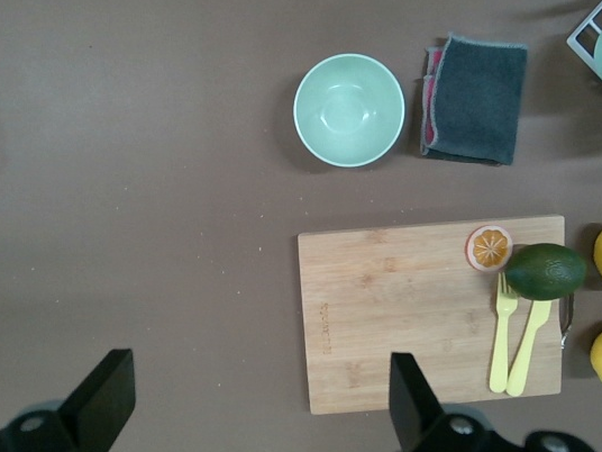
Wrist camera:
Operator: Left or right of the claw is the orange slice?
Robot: right
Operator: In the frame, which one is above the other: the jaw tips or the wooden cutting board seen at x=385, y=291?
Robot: the wooden cutting board seen at x=385, y=291
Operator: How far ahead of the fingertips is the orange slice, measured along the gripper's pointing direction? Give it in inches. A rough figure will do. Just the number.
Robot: 14
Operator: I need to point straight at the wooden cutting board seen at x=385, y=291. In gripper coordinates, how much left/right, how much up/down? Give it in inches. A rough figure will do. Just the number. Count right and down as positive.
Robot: (5, 4)
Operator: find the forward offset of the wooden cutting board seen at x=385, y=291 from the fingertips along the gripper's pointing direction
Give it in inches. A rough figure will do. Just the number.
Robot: 14
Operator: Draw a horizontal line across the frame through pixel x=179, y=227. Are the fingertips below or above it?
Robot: below
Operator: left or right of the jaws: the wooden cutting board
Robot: right
